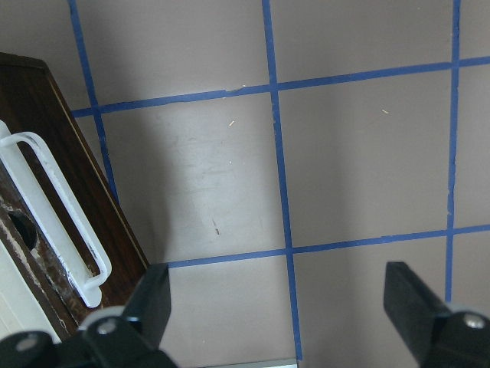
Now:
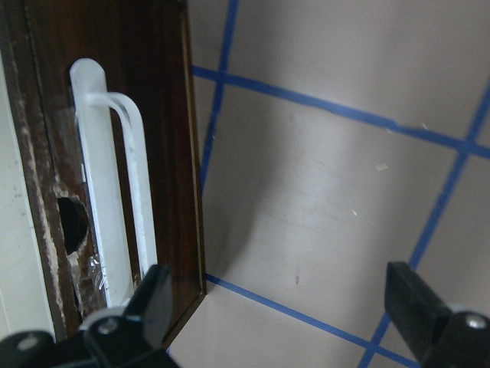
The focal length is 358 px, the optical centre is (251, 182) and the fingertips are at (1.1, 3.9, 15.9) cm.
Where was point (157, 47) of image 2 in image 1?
[37, 102]
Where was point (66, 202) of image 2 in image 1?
[13, 214]
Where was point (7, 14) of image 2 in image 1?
out of view
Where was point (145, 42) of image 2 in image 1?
[26, 100]
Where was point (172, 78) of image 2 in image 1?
[58, 122]
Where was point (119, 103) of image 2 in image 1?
[24, 135]
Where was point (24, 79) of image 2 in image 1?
out of view
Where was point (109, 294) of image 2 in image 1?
[72, 275]
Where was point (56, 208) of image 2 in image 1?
[8, 217]
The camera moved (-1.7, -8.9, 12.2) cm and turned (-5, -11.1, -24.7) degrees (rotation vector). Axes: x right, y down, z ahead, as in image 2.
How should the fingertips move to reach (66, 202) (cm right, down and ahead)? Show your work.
In image 1: (13, 214)
Lens distortion: small
Without the rotation = (13, 214) rotated by (5, 11.1, 24.7) degrees = (113, 103)
Shift in y = 103 - 202 = -99 px
Pixels from centre = 103 - 182 = -79 px
Depth = (focal length × move down - pixels from centre × move ahead) / shift = (358 × (-8.9) - (-79) × 12.2) / (-99) = (-3186.2 - (-963.8)) / (-99) = -2222.4 / (-99) = 22.4 cm
Right of the camera = (x - centre x) × depth / focal length = (66 - 251) × 22.4 / 358 = -11.6 cm
Down from the camera = (y - centre y) × depth / focal length = (202 - 182) × 22.4 / 358 = 1.3 cm
Offset = (right, down, depth) - fingertips = (-11.6, 1.3, 22.4) - (1.1, 3.9, 15.9) = (-12.7, -2.6, 6.5) cm
Would closing now pinch that exact spot? no
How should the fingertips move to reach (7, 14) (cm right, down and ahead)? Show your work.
In image 1: out of view, so can't triangulate
Estimated depth ≈ 17.7 cm
Right of the camera ≈ -12.2 cm
Down from the camera ≈ -8.4 cm
Offset = (right, down, depth) - fingertips = (-12.2, -8.4, 17.7) - (1.1, 3.9, 15.9) = (-13.3, -12.3, 1.8) cm
Would closing now pinch that exact spot? no
